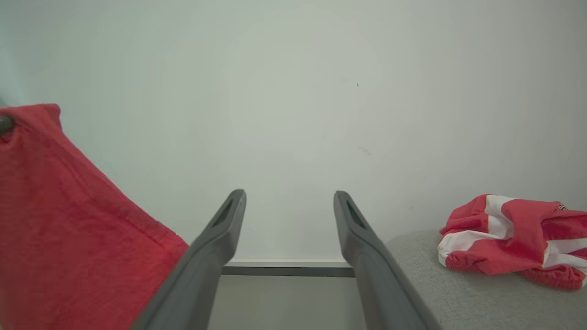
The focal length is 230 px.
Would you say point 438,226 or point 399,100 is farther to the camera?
point 438,226

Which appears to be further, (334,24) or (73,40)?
(73,40)

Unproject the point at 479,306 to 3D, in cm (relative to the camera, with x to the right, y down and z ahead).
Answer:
(21.9, 14.5, 25.0)

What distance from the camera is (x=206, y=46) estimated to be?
1.793 ft

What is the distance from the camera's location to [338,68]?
0.525m

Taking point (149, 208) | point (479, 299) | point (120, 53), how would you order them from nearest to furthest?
point (479, 299), point (120, 53), point (149, 208)

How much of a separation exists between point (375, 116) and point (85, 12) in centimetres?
80.4

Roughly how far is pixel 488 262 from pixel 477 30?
502 mm

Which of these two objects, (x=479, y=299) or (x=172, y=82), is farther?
(x=172, y=82)

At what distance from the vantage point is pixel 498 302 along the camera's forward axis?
246mm

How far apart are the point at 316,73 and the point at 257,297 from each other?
685 millimetres

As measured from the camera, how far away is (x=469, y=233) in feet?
0.981

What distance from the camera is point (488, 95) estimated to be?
0.499 m

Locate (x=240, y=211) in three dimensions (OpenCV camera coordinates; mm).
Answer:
(-23, 13, 99)

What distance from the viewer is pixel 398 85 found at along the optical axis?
0.521 m

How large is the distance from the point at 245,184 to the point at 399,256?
45.6 cm

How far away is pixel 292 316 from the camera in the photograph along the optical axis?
648 millimetres

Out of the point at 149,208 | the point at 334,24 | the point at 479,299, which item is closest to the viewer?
the point at 479,299

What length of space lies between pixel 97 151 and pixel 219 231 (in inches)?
34.27

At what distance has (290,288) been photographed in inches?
29.24

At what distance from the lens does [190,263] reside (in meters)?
0.069

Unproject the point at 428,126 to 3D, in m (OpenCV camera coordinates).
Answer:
(0.338, -0.140, 0.546)

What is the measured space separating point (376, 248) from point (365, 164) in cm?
55.9
